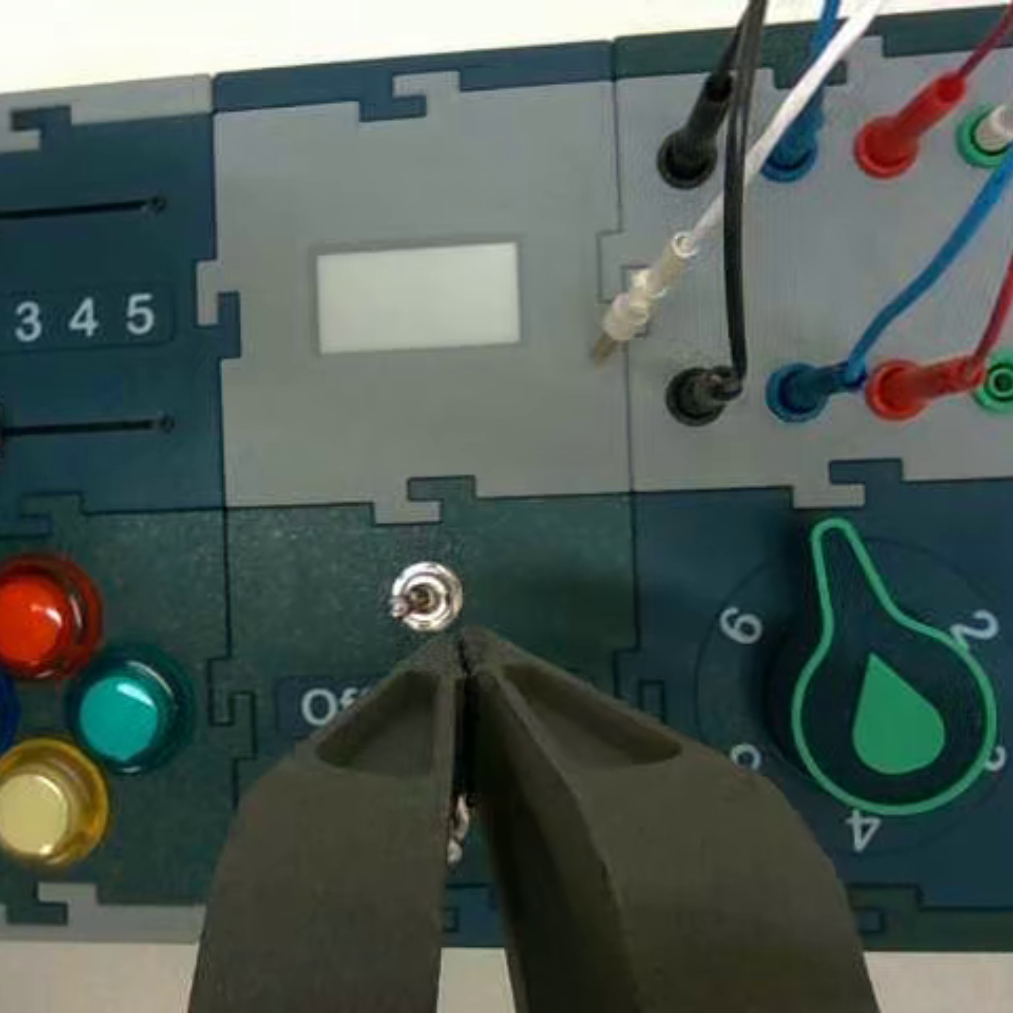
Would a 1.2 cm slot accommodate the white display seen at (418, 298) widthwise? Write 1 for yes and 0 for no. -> 0
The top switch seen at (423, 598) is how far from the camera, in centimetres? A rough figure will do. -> Depth: 23 cm.
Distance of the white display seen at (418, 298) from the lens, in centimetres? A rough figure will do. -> Estimated at 23 cm.
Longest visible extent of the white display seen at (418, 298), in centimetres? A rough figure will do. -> About 5 cm.
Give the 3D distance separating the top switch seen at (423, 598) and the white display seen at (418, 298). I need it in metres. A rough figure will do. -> About 0.08 m.
